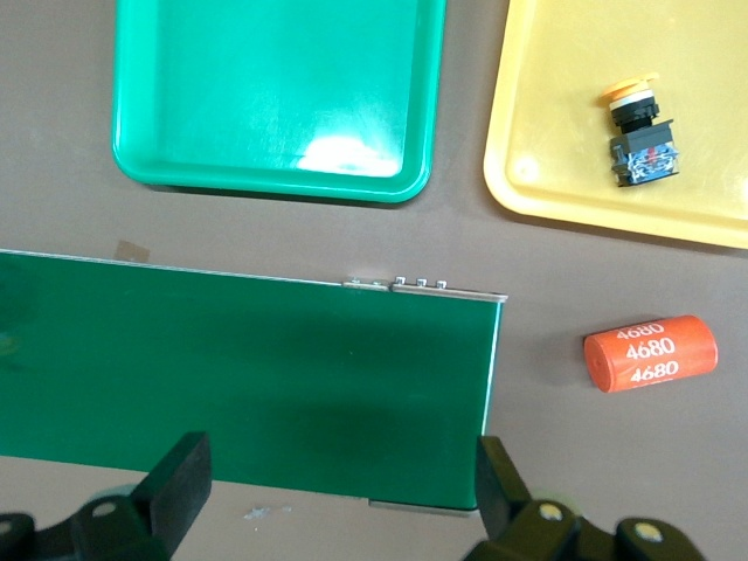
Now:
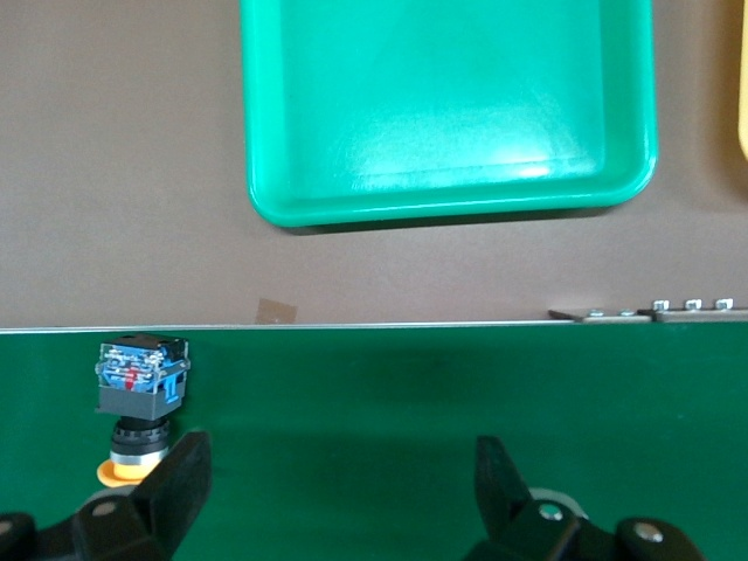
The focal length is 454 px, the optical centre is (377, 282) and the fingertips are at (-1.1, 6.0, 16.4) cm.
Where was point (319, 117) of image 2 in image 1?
[183, 93]
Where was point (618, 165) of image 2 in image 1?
[405, 172]
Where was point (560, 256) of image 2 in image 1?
[360, 236]
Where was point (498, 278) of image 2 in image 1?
[312, 247]
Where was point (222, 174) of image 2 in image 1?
[94, 128]
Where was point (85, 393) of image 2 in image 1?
out of view
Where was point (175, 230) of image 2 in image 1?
[47, 170]
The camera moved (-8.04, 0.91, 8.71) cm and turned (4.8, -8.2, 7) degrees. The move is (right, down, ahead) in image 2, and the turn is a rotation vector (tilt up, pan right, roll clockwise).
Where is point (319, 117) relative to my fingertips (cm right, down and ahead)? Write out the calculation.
Same point in image 1: (183, 93)
Lens distortion: small
With the camera's turn undone = (183, 93) rotated by (-4.8, 8.2, -7) degrees = (243, 163)
Shift in x = 243 - 319 = -76 px
Pixels from centre = 243 - 377 = -134 px
Depth = (focal length · move right - pixels from centre · move ahead) / shift = (454 · (-8.04) - (-134) · 8.71) / (-76) = (-3650.16 - (-1167.14)) / (-76) = -2483.02 / (-76) = 32.7 cm
Right of the camera = (x - centre x) · depth / focal length = (319 - 377) · 32.7 / 454 = -4.2 cm
Down from the camera = (y - centre y) · depth / focal length = (117 - 282) · 32.7 / 454 = -11.9 cm
Offset = (right, down, depth) - fingertips = (-4.2, -11.9, 32.7) - (-1.1, 6.0, 16.4) = (-3.1, -17.9, 16.3) cm
Between the fingers? no
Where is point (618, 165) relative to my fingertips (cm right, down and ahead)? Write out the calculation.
Same point in image 1: (405, 172)
Lens distortion: small
With the camera's turn undone = (405, 172) rotated by (-4.8, 8.2, -7) degrees = (459, 203)
Shift in x = 459 - 618 = -159 px
Pixels from centre = 459 - 377 = 82 px
Depth = (focal length · move right - pixels from centre · move ahead) / shift = (454 · (-8.04) - 82 · 8.71) / (-159) = (-3650.16 - 714.22) / (-159) = -4364.38 / (-159) = 27.4 cm
Right of the camera ≈ 14.8 cm
Down from the camera ≈ -7.1 cm
Offset = (right, down, depth) - fingertips = (14.8, -7.1, 27.4) - (-1.1, 6.0, 16.4) = (15.9, -13.1, 11.0) cm
Between the fingers? no
